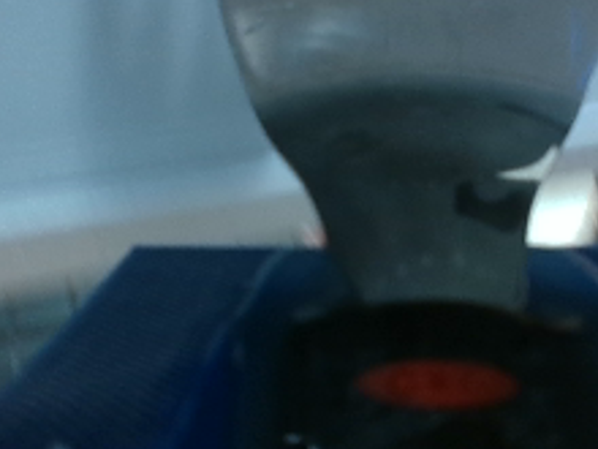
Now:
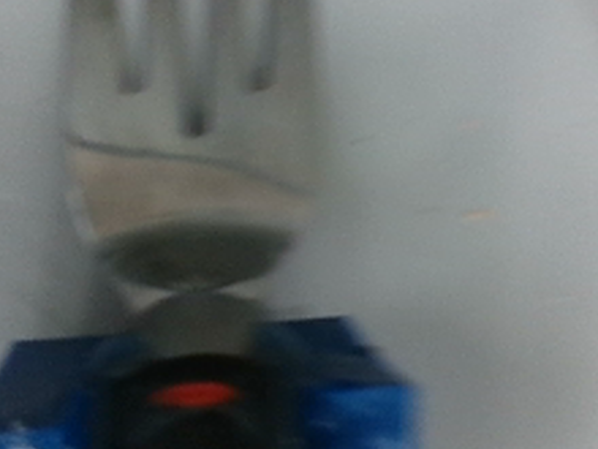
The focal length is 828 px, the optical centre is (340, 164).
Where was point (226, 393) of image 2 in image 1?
on the gripper
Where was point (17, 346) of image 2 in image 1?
on the gripper
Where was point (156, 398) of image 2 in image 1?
on the gripper
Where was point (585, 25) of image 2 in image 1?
out of view
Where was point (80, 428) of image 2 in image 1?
on the gripper
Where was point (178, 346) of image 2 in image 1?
on the gripper
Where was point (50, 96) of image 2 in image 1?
out of view
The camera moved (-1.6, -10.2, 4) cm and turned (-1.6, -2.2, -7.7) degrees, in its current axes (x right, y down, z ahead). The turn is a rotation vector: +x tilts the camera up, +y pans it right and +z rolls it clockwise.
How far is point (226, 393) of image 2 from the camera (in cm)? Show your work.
Same point in image 1: it moves with the camera, so can't triangulate
Estimated depth: about 10.4 cm
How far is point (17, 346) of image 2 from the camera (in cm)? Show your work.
Same point in image 1: it moves with the camera, so can't triangulate
Estimated depth: about 12.0 cm
